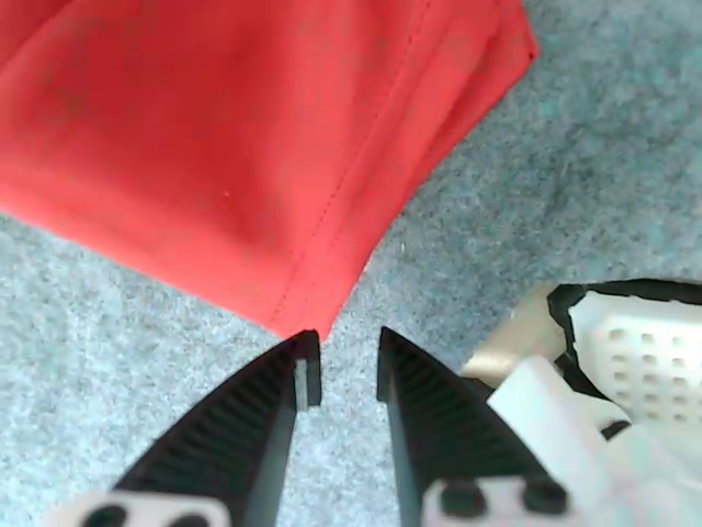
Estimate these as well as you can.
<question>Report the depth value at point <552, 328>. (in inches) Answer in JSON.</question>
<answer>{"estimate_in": 6.1}</answer>
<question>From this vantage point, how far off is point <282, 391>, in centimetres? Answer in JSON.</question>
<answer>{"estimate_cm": 10.8}</answer>
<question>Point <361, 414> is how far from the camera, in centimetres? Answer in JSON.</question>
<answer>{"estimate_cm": 17.7}</answer>
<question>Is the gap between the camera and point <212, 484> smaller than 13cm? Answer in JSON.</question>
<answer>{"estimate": true}</answer>
